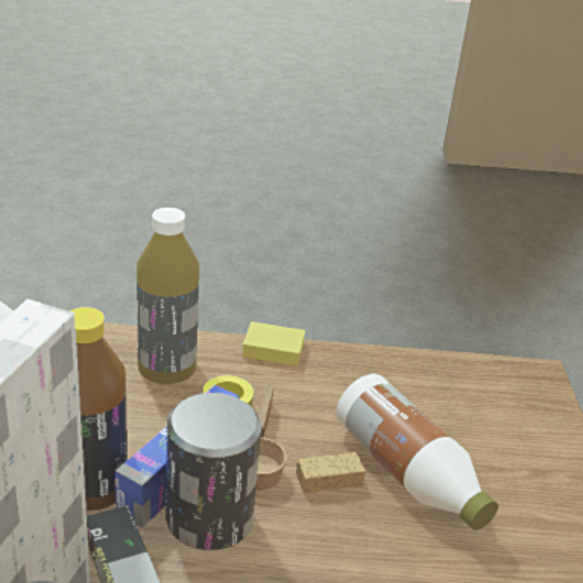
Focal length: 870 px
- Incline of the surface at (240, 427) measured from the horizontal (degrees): 0
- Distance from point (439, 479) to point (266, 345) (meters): 0.259
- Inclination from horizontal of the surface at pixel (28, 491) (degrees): 90
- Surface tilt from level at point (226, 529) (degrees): 90
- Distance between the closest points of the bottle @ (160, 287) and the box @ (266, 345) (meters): 0.051
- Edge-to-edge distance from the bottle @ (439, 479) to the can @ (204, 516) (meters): 0.120
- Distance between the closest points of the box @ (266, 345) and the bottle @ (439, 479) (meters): 0.104
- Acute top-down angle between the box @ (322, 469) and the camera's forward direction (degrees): 72
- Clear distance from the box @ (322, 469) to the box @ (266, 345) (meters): 0.154
